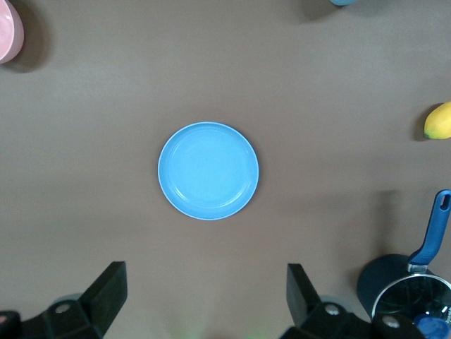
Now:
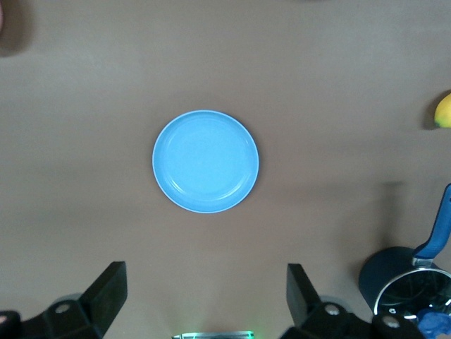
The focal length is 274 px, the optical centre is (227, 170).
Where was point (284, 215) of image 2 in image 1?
[283, 222]
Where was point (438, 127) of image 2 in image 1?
[428, 138]
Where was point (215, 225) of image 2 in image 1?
[217, 232]
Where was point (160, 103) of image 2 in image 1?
[166, 115]
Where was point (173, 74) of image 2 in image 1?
[179, 89]
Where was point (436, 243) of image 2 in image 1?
[429, 249]
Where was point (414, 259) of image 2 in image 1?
[409, 265]
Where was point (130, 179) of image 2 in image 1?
[136, 187]
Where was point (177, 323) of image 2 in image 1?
[179, 330]
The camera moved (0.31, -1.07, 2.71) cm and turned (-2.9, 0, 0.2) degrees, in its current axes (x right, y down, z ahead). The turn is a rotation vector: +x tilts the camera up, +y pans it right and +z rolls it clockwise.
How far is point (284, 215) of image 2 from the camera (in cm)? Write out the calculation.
Same point in image 1: (283, 222)
Lens distortion: small
Without the rotation = (283, 222) rotated by (2.9, 0, -0.2) degrees = (283, 208)
Disparity in y = 208 − 215 = -7 px, too small to triangulate
Depth by eye ≈ 56.2 cm
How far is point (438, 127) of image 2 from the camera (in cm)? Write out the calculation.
Same point in image 1: (428, 138)
Lens distortion: small
Without the rotation = (428, 138) rotated by (2.9, 0, -0.2) degrees = (429, 123)
Disparity in x = 429 − 438 = -9 px, too small to triangulate
Depth by eye ≈ 50.8 cm
